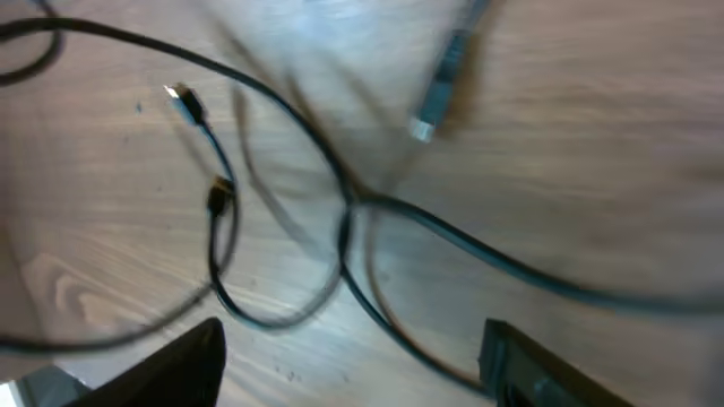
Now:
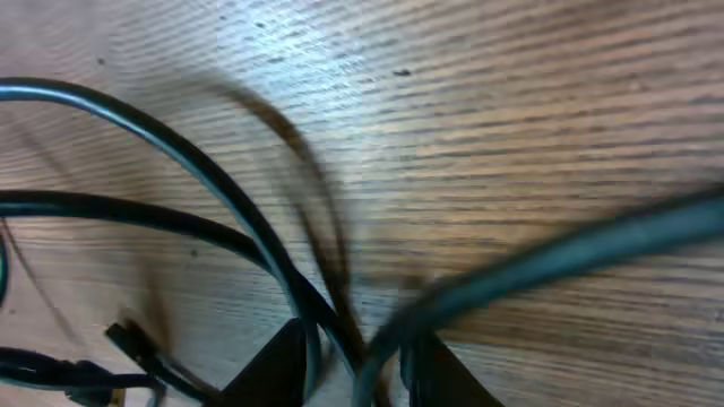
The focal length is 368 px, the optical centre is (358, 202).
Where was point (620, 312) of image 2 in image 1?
[588, 132]
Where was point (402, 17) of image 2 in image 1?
out of view
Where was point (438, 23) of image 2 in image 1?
out of view
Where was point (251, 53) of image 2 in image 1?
out of view
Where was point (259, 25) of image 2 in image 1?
out of view
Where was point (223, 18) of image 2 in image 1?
out of view
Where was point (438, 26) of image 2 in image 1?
out of view
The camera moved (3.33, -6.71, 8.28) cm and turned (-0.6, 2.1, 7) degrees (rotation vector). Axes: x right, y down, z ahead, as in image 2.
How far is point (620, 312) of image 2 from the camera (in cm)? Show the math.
Match in image 1: (588, 132)
Lens distortion: small
Without the rotation = (588, 132) rotated by (0.6, -2.1, -7) degrees = (560, 103)
Disparity in y = 103 − 312 = -209 px
Pixels from centre = 103 − 202 = -99 px
Depth = (focal length × move down − pixels from centre × move ahead) ÷ disparity = (368 × (-6.71) − (-99) × 8.28) ÷ (-209) = (-2469.28 − (-819.72)) ÷ (-209) = -1649.56 ÷ (-209) = 7.9 cm
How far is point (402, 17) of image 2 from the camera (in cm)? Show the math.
Match in image 1: out of view, so can't triangulate
Depth by eye ≈ 7.9 cm
